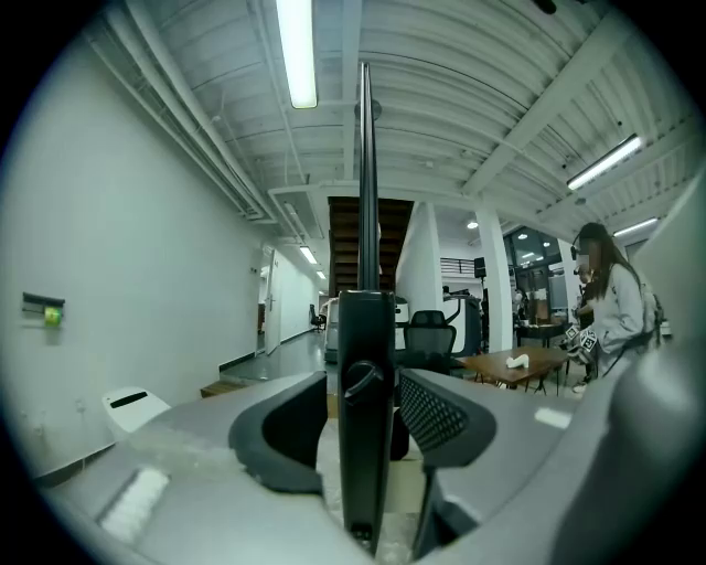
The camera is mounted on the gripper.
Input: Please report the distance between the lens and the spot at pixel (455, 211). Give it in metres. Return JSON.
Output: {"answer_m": 2.56}
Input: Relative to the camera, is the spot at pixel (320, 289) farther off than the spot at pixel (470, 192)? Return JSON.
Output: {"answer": true}
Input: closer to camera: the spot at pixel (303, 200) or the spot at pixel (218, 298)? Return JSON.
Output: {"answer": "spot at pixel (218, 298)"}
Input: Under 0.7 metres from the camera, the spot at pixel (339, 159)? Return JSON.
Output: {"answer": false}
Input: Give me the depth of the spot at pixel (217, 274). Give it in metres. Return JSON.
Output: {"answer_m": 1.77}
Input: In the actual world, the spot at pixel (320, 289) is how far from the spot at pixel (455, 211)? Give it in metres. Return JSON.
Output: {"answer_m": 3.41}
